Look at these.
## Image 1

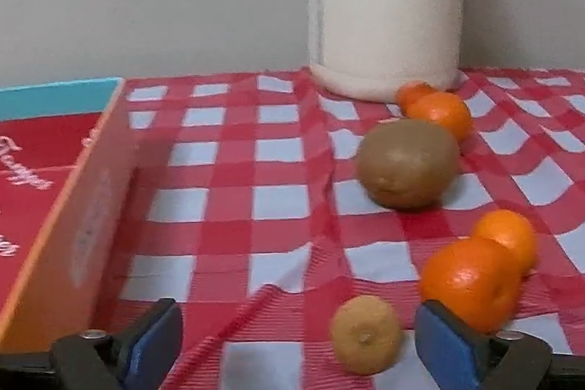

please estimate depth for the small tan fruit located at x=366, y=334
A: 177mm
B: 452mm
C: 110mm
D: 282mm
A
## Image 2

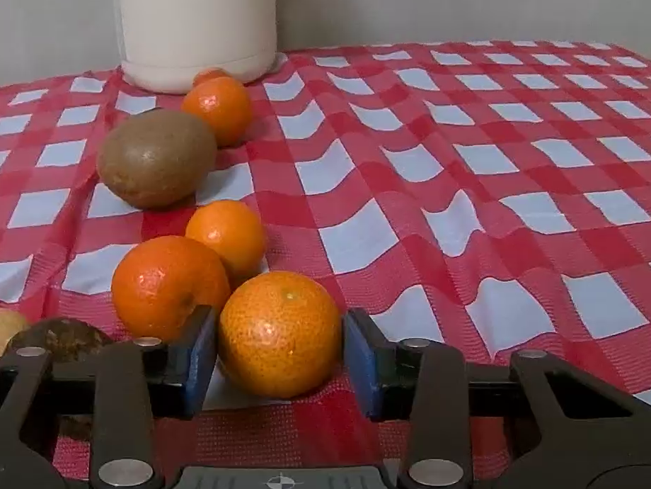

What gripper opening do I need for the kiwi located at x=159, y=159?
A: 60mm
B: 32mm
A
